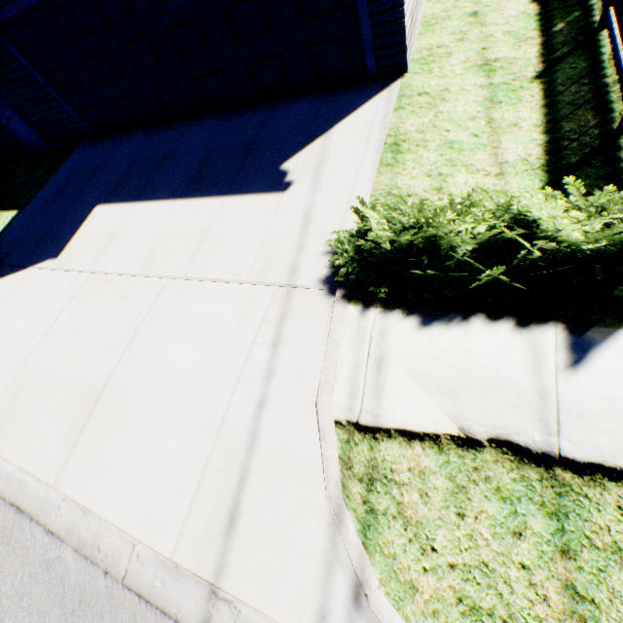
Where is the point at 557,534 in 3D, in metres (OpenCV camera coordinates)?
(1.81, 1.64, 2.29)

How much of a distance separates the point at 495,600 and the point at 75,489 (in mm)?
4554

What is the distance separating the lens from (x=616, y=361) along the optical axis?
2.68 metres

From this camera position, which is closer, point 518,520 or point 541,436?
point 518,520

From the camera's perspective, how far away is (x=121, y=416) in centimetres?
415

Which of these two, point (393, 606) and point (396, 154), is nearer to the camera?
point (393, 606)

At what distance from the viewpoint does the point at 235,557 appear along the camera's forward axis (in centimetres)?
294

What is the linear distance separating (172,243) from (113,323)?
1.73 metres

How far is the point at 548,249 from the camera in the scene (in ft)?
9.73

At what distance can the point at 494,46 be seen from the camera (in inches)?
219

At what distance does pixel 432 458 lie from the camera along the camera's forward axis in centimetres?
277

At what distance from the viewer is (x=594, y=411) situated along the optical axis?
257 cm

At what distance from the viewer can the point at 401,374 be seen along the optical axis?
3.21m

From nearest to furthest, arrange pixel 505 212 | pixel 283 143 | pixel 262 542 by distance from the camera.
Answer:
pixel 262 542 < pixel 505 212 < pixel 283 143

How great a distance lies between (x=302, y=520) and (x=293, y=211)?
13.8 feet

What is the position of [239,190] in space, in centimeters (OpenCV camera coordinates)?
(-136, -230, 590)

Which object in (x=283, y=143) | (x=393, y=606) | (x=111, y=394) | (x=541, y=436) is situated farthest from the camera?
(x=283, y=143)

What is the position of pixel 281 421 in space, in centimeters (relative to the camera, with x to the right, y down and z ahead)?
(-33, 120, 342)

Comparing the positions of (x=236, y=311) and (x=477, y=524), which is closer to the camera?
(x=477, y=524)

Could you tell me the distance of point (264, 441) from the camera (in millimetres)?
3373

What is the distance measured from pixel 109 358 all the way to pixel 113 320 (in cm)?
75

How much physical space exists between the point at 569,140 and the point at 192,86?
7806mm

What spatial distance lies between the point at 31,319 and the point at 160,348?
11.4 ft
